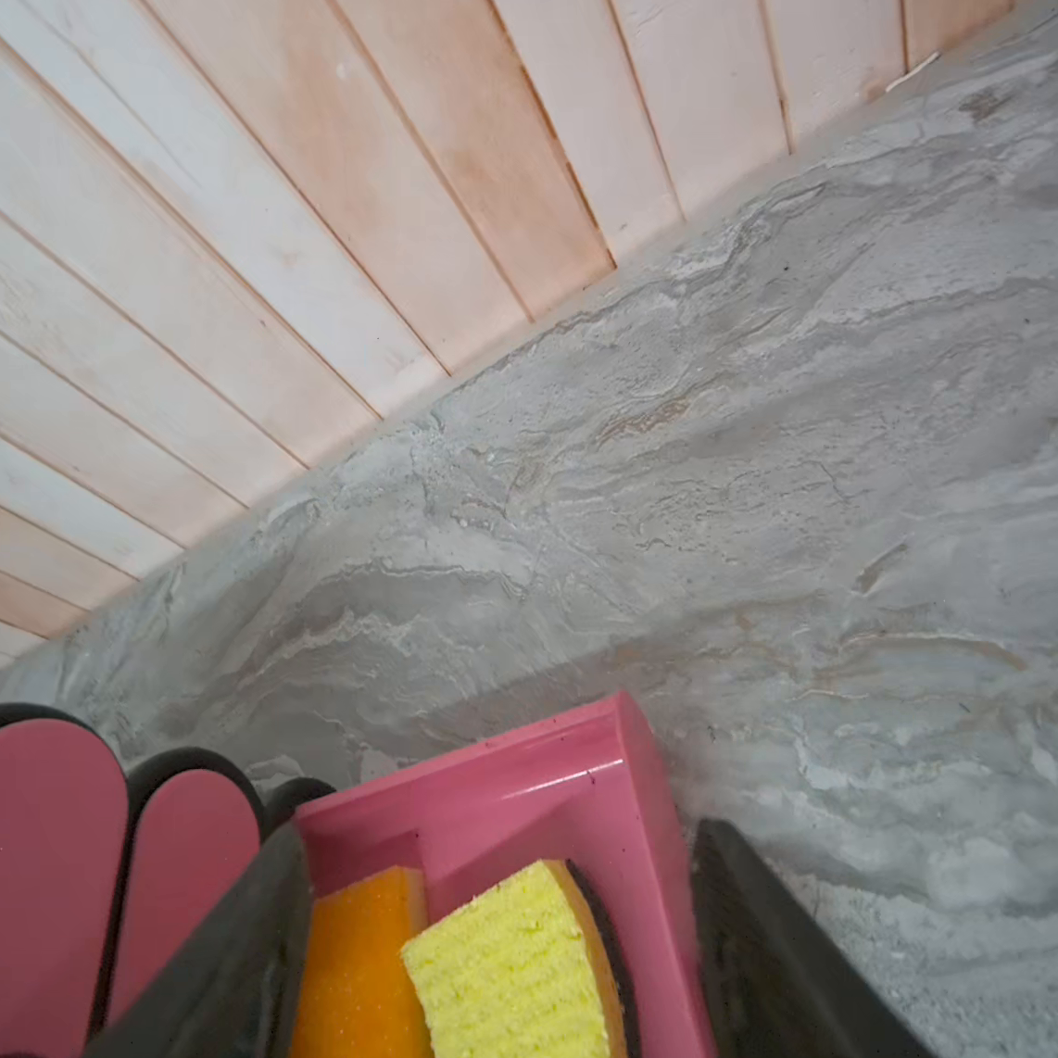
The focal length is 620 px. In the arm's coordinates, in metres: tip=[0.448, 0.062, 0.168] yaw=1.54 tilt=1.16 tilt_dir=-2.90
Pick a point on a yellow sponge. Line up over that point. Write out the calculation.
Yellow sponge: at (510, 968)
Where the gripper would land: (760, 926)
Offset right in the image ≈ -0.073 m
Offset up in the image ≈ -0.011 m
Image right, in the arm's axes = (cos(yaw), sin(yaw)) = (cos(1.54), sin(1.54)) = (0.031, 1.000)
Image up, in the arm's axes = (-sin(yaw), cos(yaw)) = (-1.000, 0.031)
Move = offset right * image right + offset up * image up = -0.073 * (0.031, 1.000) + (-0.011) * (-1.000, 0.031) = (0.009, -0.073) m
Target = tip + move = (0.448, 0.062) + (0.009, -0.073) = (0.457, -0.011) m
Length of the move = sqrt(0.009^2 + (-0.073)^2) = 0.074 m
Already lined up (within 0.02 m)? 0.074 >= 0.02, so no
